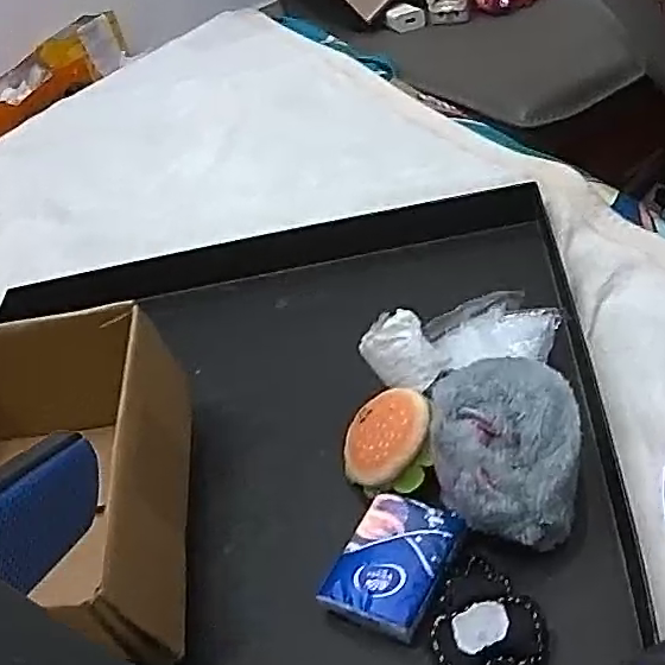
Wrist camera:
If the two vertical halves of the frame changed places, would the grey plush toy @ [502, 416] be found to the right of the centre line?
(A) yes
(B) no
(B)
If you cut the photo in half but wanted to keep the grey plush toy, which half would you throw away, right or left?
(A) right
(B) left
(B)
